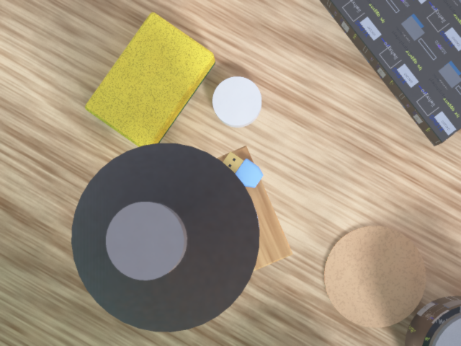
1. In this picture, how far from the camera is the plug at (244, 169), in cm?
66.3 centimeters
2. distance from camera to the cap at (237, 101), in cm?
82.9 centimeters
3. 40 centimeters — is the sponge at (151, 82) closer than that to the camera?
No
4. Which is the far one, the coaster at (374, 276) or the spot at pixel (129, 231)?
The coaster at (374, 276)
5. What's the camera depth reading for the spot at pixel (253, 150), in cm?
84.6 centimeters
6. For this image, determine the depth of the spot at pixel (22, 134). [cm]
85.3 centimeters
